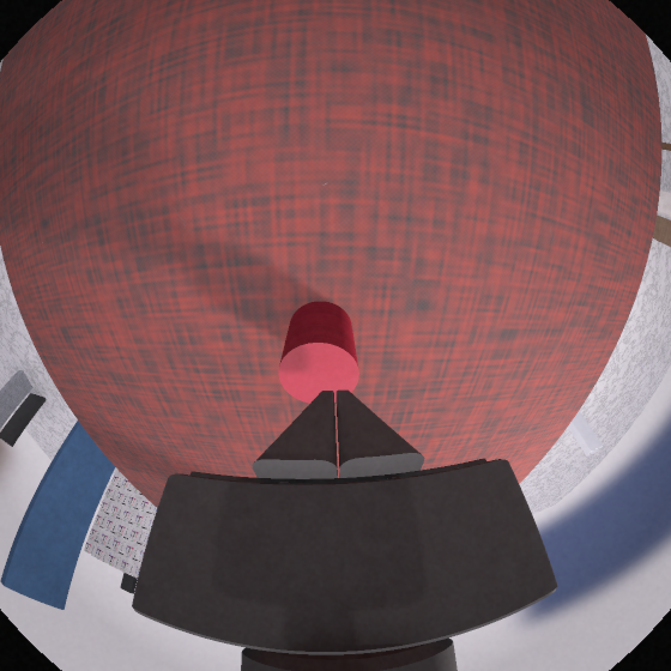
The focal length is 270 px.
What's the camera-distance offset of pixel (x=358, y=393) beyond pixel (x=322, y=326)? In centimeters, please. Use a full sentence.
In this image, pixel (x=358, y=393) is behind pixel (x=322, y=326) by roughly 6.9 centimetres.
what depth is the cylinder at (x=319, y=352) at
In centimeters, please. Use a full sentence.
The distance between the camera and the cylinder at (x=319, y=352) comes out to 12.8 centimetres.
Answer this for the image: pixel (x=345, y=149) closer to the camera than pixel (x=582, y=368)?
Yes.
What's the camera's distance to pixel (x=609, y=390)? In centimeters, please. Use a full sentence.
Seen from the camera, pixel (x=609, y=390) lies at a depth of 148.8 centimetres.
